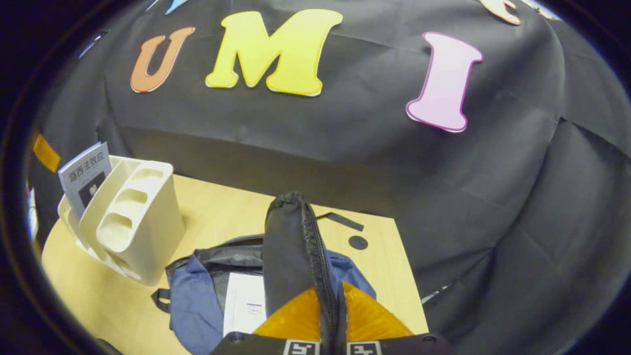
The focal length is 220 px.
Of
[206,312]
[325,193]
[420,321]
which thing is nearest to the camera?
[206,312]

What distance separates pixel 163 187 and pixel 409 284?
606mm

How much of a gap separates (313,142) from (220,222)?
1.145 ft

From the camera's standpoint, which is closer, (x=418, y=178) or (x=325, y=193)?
(x=418, y=178)

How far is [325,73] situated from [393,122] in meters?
0.217

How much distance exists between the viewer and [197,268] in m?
0.329

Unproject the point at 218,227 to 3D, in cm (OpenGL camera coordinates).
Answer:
(-26.2, -14.1, -51.9)

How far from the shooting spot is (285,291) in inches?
4.98

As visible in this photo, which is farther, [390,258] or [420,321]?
[390,258]

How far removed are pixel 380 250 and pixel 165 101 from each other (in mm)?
876

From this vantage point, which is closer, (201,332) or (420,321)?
(201,332)

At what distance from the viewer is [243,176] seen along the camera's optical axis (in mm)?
662

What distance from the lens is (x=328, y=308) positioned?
9.7 cm

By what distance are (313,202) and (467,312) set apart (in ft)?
2.507

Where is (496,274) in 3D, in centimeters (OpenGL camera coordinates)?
(62.3, -34.4, -46.7)

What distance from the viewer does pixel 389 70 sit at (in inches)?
17.32

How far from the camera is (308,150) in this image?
57.2 cm

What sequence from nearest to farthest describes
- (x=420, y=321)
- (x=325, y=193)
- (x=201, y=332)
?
(x=201, y=332), (x=420, y=321), (x=325, y=193)

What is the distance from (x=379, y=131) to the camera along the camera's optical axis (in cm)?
51.3

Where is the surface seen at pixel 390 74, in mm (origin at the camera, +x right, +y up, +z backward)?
(169, 287, -444)

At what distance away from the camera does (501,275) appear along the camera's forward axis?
44.5cm

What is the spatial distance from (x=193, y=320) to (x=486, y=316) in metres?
0.868

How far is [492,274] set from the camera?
1.593 feet
